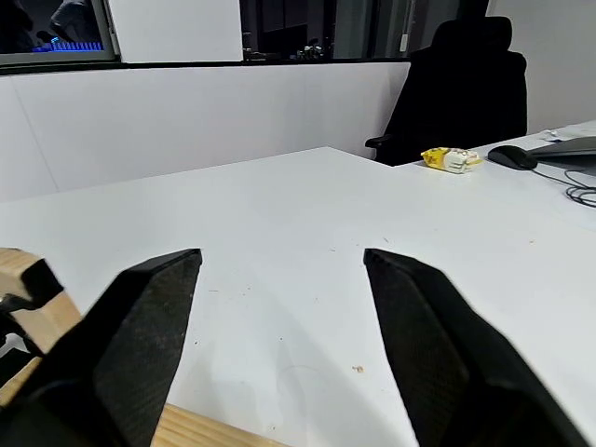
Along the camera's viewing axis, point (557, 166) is 63.4 cm out.
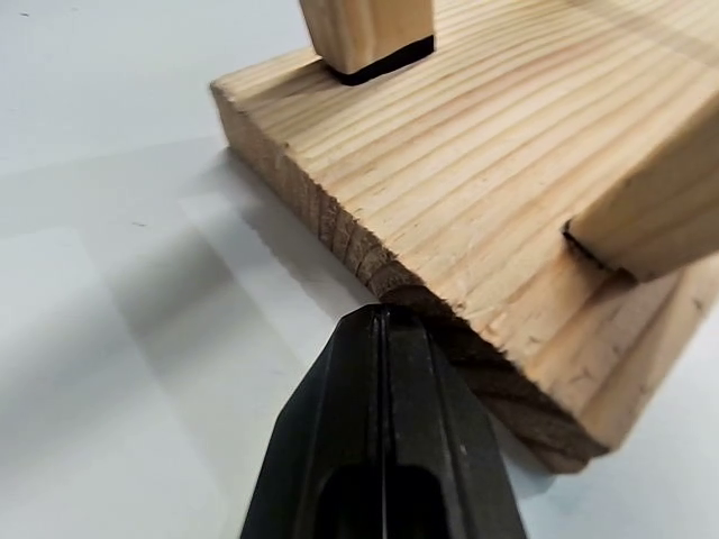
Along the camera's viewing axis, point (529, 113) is 12.1 cm out.
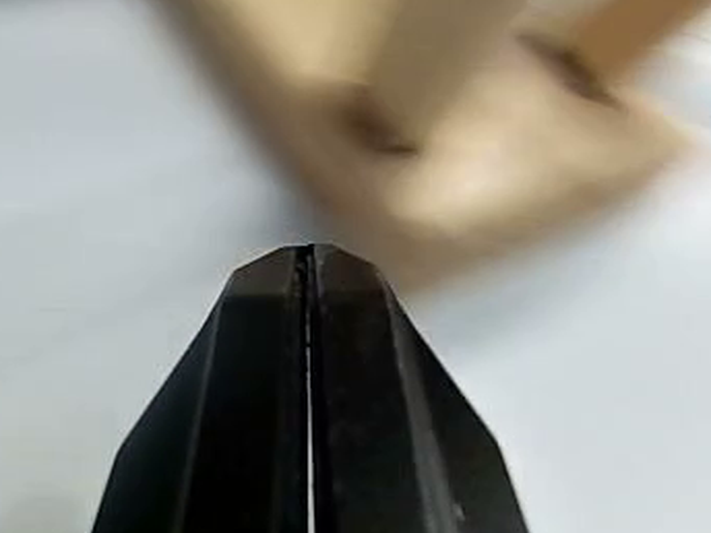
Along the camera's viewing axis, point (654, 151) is 23.2 cm out.
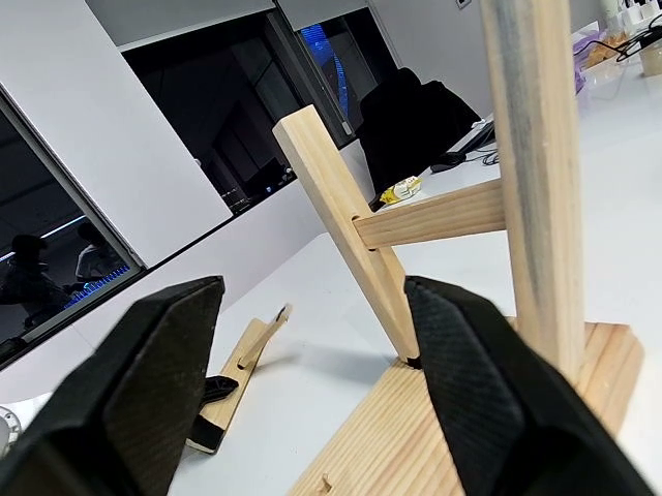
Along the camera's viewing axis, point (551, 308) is 14.8 cm out.
